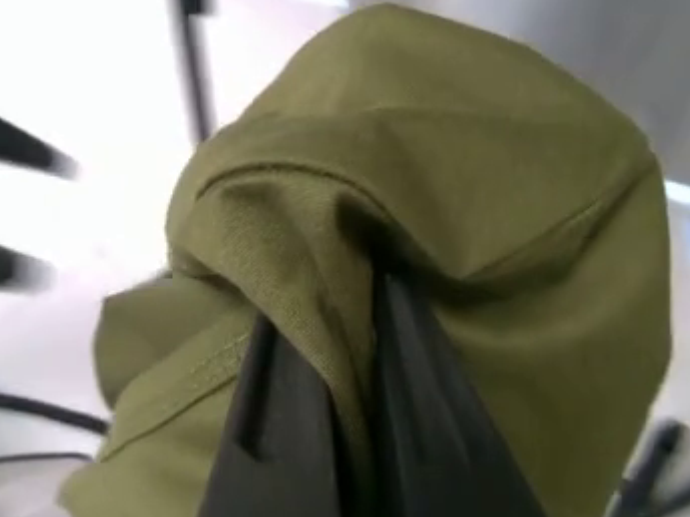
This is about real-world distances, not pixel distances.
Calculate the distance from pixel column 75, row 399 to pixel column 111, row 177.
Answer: Around 45.1cm
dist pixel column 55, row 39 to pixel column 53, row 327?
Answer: Around 76.5cm
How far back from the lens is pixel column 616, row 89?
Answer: Around 116.9cm
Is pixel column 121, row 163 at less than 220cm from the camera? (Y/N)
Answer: Y
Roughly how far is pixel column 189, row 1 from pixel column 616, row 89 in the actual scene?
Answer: Around 77.8cm
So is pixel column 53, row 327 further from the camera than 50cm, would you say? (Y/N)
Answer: Y
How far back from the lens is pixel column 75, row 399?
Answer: Around 92.6cm
